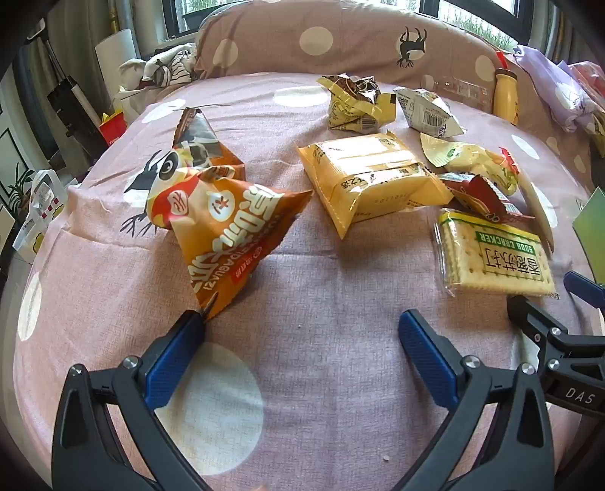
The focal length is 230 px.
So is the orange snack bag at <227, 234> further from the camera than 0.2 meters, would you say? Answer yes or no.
No.
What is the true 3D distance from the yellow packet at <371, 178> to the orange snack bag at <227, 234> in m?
0.082
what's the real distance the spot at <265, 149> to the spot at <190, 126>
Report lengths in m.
0.086
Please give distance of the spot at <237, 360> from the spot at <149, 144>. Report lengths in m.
0.239
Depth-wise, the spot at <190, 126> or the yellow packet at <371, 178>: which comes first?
spot at <190, 126>
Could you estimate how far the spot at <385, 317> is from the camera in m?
0.104
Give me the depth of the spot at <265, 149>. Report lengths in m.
0.176
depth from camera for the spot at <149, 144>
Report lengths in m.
0.196
